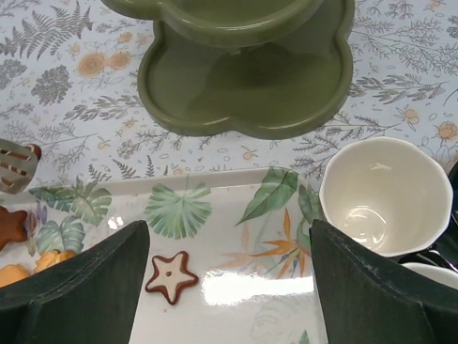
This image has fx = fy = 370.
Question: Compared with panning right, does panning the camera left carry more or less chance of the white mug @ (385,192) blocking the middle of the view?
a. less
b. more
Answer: a

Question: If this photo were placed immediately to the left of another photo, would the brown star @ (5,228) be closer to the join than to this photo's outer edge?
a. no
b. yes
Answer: a

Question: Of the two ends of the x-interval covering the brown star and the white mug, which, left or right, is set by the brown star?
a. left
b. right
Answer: a

